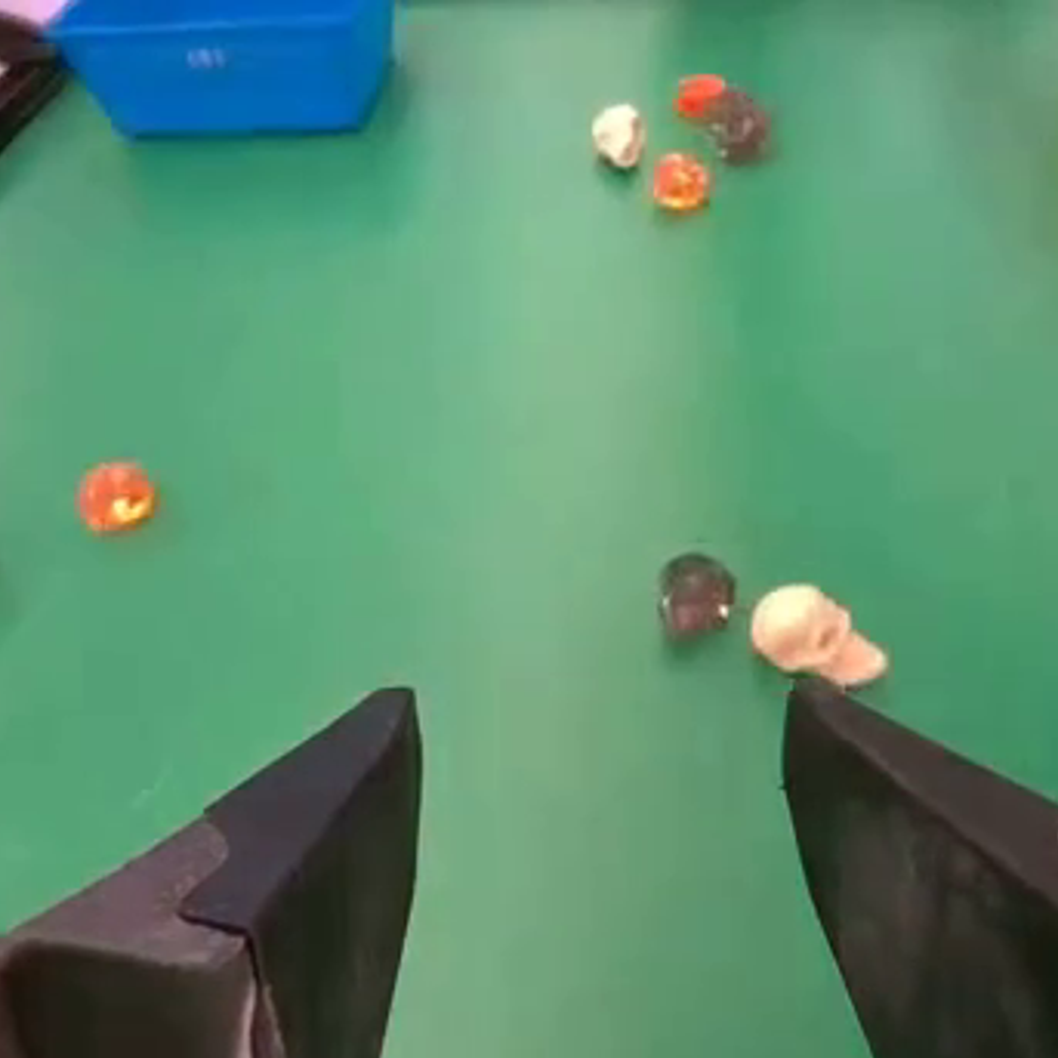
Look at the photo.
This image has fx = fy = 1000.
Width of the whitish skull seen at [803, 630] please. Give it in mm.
21 mm

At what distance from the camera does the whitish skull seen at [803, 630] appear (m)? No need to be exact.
0.25 m

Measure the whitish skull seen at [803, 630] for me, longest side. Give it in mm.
32 mm

